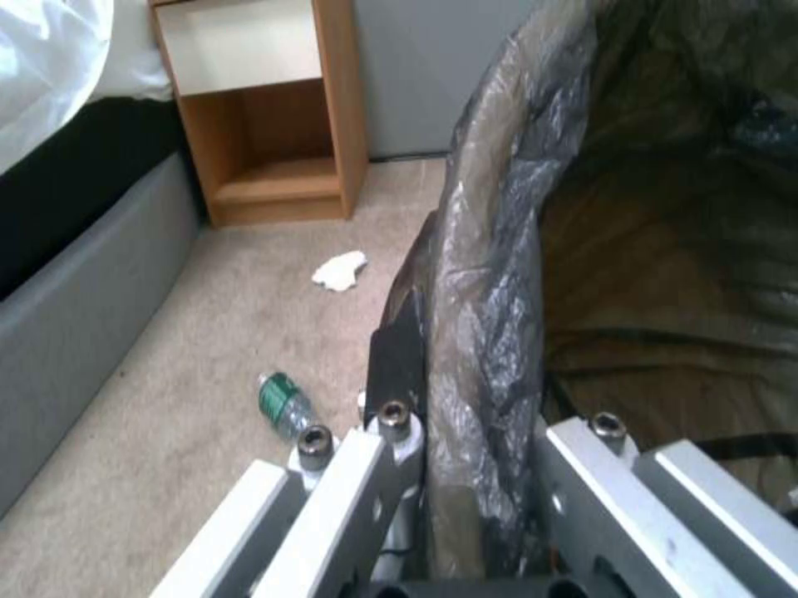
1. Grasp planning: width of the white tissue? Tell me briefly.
Close to 11.4 centimeters.
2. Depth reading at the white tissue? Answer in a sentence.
That's 90.8 centimeters.
